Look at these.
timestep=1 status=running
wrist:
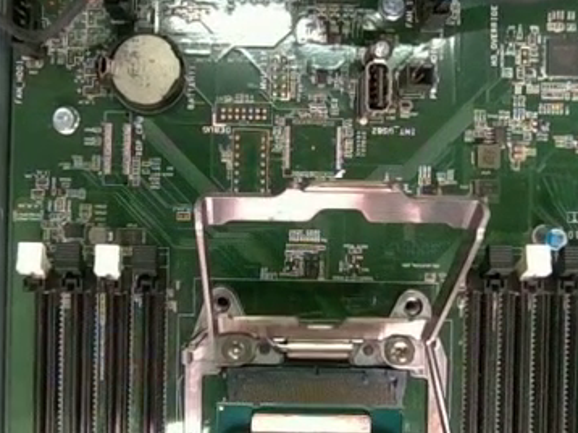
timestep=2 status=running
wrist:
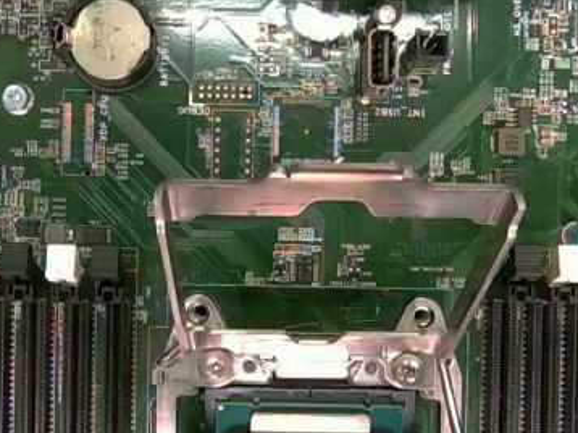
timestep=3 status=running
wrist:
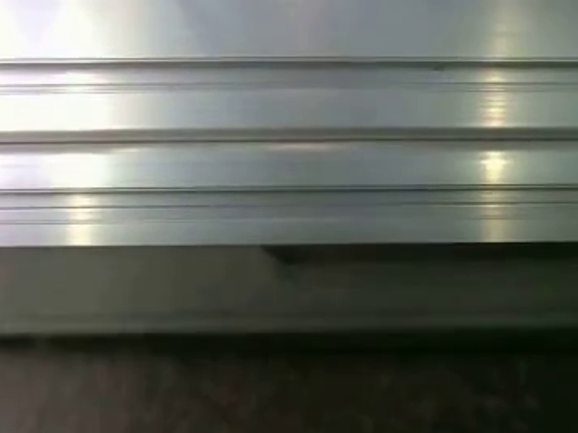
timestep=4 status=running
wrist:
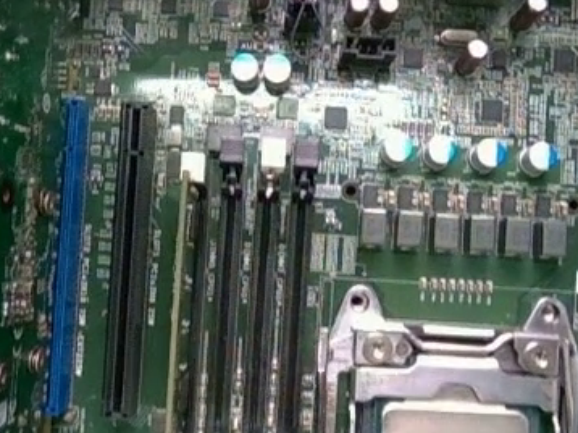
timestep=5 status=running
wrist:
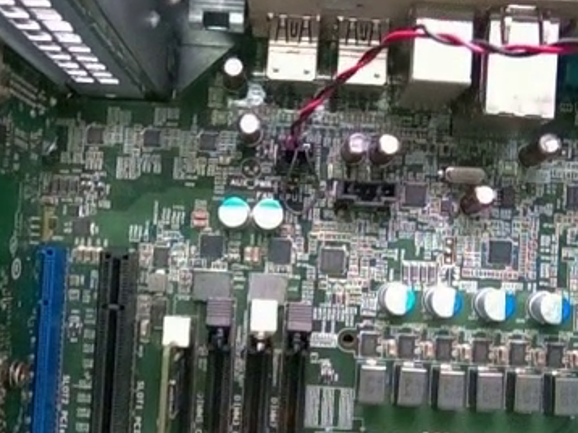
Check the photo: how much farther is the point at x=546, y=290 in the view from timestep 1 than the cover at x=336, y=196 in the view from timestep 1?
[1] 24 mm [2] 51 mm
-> 2
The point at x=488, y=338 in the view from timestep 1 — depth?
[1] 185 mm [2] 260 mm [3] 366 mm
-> 1
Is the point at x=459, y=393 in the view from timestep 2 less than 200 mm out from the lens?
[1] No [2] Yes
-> 2
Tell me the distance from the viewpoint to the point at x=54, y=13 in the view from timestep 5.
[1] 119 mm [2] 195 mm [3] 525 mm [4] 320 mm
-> 1
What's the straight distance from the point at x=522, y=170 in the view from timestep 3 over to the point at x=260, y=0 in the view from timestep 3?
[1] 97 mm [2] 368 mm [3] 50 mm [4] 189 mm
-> 1
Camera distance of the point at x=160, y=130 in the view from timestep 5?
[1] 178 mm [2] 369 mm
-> 1
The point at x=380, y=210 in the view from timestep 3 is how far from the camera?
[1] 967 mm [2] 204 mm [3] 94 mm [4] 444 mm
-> 2
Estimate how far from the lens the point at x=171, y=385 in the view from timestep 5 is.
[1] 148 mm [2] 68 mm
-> 1
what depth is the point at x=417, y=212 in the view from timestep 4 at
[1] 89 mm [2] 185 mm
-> 2
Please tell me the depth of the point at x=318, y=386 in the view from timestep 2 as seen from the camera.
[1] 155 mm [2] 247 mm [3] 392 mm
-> 1
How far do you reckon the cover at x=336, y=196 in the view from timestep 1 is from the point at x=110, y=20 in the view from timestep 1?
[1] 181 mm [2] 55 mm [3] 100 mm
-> 3
